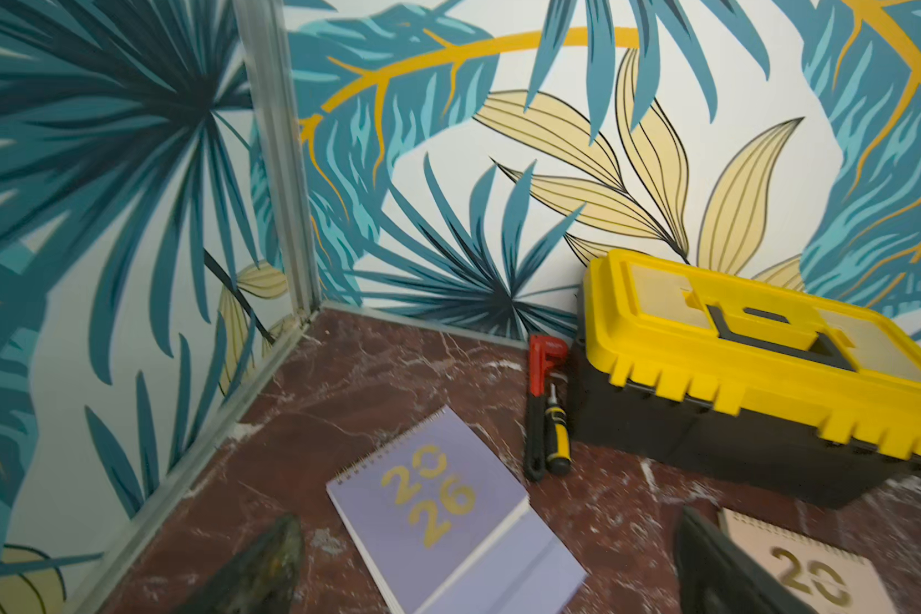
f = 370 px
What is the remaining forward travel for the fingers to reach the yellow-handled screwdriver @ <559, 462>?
The yellow-handled screwdriver @ <559, 462> is 23.0 cm ahead.
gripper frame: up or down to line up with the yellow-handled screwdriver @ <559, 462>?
It's down.
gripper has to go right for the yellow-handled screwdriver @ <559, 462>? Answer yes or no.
Yes
